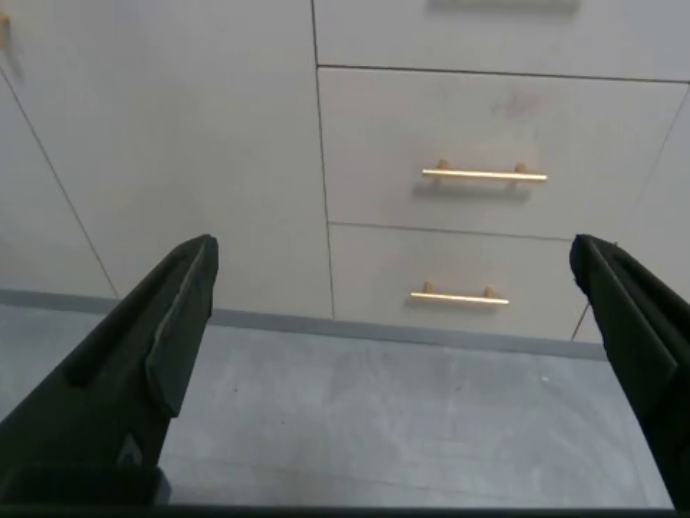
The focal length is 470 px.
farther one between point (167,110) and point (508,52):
Point (167,110).
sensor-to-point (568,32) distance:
46.9cm.
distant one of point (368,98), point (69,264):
Point (69,264).
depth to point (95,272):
83.0cm.
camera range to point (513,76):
50.5cm.
